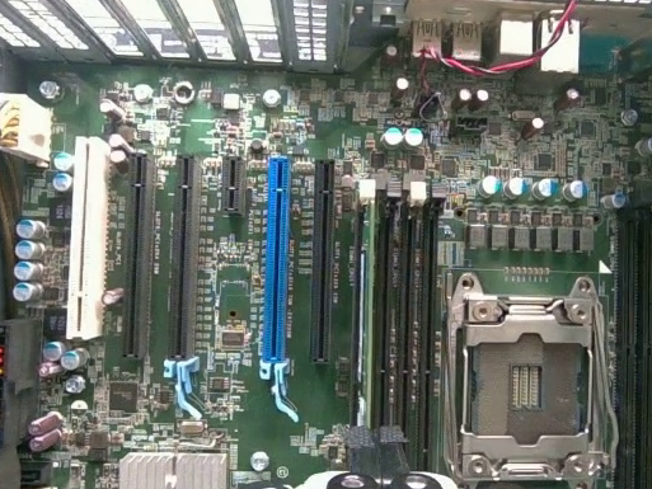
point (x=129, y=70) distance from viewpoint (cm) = 23.4
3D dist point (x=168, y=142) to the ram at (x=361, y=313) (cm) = 11.7
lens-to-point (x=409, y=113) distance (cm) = 23.4
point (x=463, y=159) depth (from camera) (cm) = 23.3
